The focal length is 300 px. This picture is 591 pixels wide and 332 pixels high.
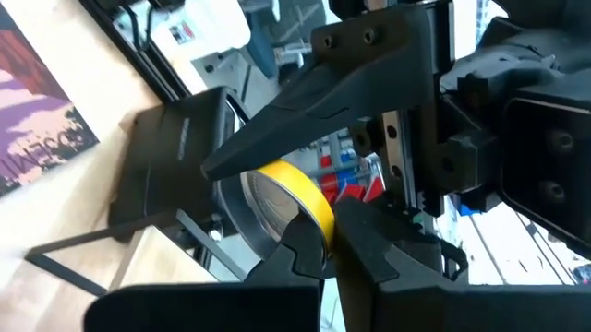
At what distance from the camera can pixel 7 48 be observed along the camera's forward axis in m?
0.32

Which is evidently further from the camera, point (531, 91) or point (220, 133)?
point (220, 133)

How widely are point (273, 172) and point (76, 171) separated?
0.37m

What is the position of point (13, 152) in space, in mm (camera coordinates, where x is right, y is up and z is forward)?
(-284, 16, 296)

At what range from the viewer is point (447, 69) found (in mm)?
100

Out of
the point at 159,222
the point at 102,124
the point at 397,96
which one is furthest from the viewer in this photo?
the point at 102,124

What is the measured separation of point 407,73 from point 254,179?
63mm

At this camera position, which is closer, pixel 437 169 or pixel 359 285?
pixel 359 285

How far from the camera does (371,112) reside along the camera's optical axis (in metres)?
0.10

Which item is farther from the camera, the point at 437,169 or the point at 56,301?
the point at 56,301

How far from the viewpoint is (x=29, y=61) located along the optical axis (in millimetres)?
335

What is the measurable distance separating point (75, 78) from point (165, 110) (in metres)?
0.12

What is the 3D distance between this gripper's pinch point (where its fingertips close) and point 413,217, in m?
0.06

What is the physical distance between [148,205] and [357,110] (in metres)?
0.35

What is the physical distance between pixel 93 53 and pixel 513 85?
511mm

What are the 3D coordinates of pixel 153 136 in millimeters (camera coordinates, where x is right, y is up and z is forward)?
(-208, 47, 430)

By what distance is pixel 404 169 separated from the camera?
13.0cm

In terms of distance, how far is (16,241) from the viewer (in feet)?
0.94

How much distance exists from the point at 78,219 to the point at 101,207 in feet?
0.10

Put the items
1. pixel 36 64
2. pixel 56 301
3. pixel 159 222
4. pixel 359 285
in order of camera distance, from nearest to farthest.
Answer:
1. pixel 359 285
2. pixel 159 222
3. pixel 56 301
4. pixel 36 64

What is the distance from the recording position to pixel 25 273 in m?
0.29

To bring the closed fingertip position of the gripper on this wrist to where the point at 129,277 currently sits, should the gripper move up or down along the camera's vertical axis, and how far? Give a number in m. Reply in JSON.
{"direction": "down", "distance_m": 0.065}

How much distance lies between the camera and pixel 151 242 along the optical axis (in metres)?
0.26

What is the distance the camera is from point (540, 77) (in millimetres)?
117

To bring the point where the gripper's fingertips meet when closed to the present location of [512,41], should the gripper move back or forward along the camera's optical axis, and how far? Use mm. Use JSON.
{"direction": "forward", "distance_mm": 41}

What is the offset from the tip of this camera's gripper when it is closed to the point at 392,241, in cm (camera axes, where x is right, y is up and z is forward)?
(3.0, -1.3, 1.8)

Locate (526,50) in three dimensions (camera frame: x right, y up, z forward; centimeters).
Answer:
(10.9, 5.6, 14.1)
